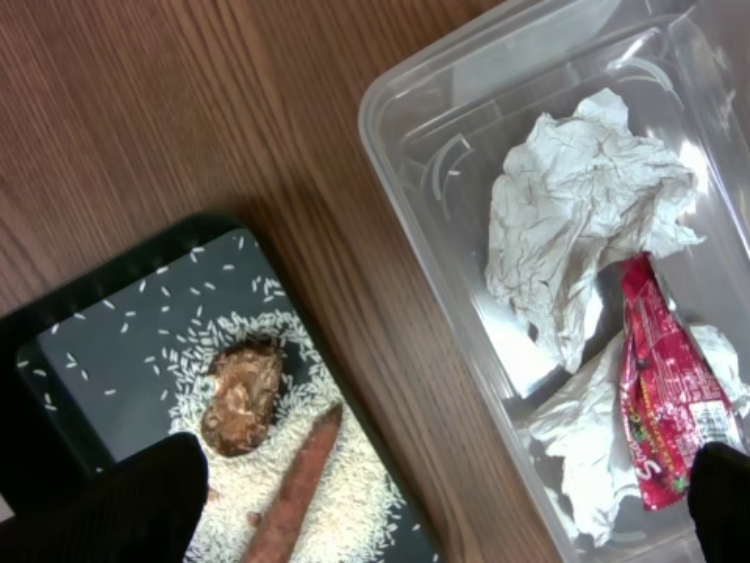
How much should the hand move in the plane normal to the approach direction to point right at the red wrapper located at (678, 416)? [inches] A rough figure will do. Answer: Shift 5 in right and 4 in down.
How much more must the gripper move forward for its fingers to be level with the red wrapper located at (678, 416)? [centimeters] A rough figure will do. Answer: 14 cm.
